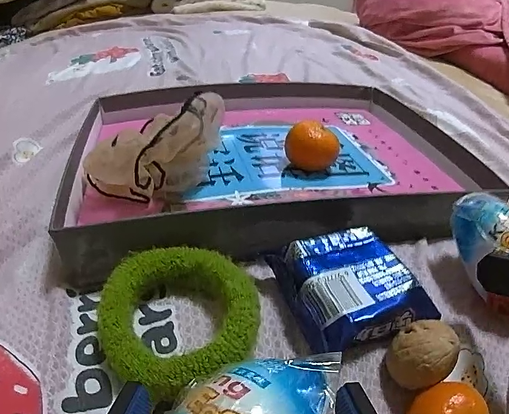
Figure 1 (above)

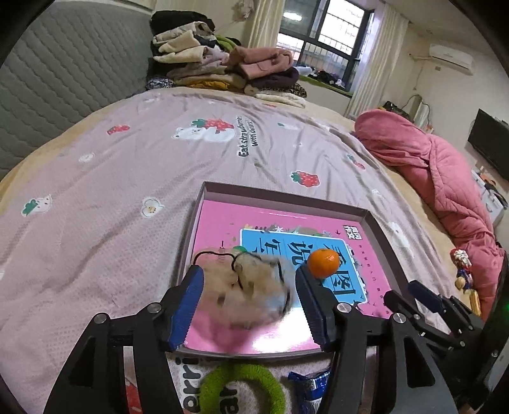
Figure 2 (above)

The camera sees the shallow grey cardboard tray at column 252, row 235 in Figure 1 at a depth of 19 centimeters.
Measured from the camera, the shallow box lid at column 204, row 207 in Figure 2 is 27 centimeters away.
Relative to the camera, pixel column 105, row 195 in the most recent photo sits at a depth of 24 centimeters.
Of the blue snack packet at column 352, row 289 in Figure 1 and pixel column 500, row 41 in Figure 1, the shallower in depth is the blue snack packet at column 352, row 289 in Figure 1.
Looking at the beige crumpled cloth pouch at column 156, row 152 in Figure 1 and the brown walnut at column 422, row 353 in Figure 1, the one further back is the beige crumpled cloth pouch.
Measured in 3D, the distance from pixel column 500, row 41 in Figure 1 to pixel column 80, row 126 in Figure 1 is 90 centimeters.
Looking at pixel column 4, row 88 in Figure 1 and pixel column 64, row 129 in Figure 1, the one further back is pixel column 4, row 88 in Figure 1.
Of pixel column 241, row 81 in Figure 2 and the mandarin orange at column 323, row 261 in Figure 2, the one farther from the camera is pixel column 241, row 81 in Figure 2.
